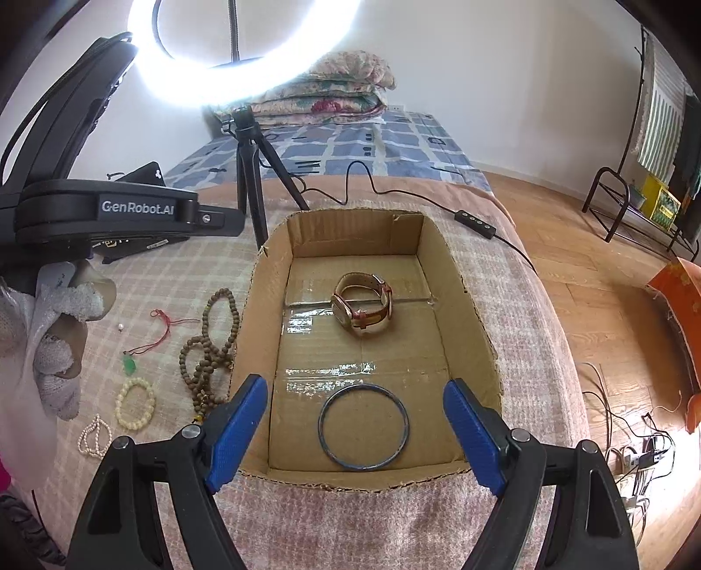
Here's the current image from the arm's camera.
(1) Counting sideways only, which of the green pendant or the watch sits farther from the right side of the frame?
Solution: The green pendant.
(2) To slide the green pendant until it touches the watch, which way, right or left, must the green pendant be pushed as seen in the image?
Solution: Right.
